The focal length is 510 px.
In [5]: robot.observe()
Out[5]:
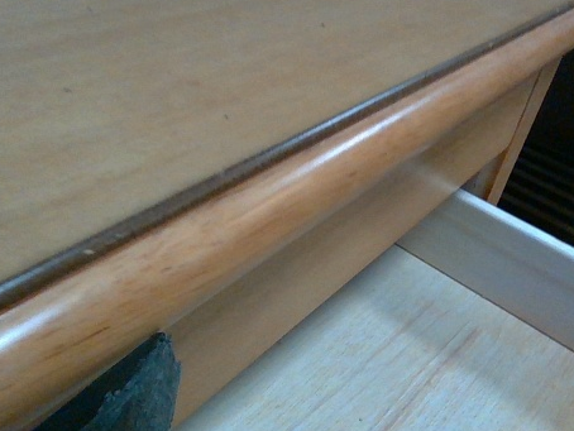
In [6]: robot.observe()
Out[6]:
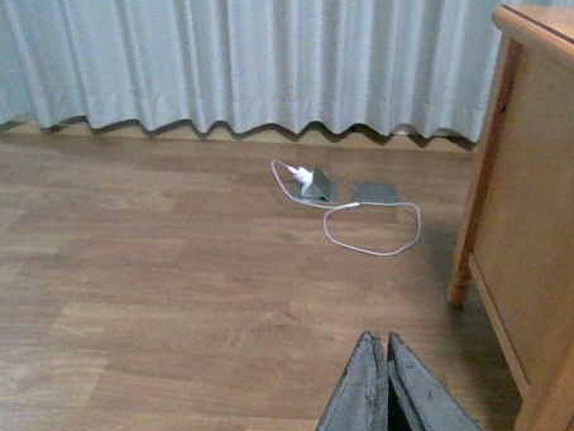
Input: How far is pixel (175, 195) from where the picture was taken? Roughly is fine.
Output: 1376 mm.
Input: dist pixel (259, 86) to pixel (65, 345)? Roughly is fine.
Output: 1033 mm.
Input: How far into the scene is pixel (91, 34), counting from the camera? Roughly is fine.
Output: 1580 mm.
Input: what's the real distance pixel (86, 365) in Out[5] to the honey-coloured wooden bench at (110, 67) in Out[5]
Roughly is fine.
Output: 93 mm.
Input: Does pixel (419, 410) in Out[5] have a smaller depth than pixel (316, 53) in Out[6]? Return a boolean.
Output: True
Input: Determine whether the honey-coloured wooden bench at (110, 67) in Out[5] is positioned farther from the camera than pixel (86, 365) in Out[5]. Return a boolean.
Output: True
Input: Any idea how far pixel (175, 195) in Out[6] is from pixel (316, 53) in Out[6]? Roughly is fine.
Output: 617 mm.
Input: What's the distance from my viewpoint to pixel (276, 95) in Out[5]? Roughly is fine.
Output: 151 mm.
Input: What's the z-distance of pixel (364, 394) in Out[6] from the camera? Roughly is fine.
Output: 77 mm.
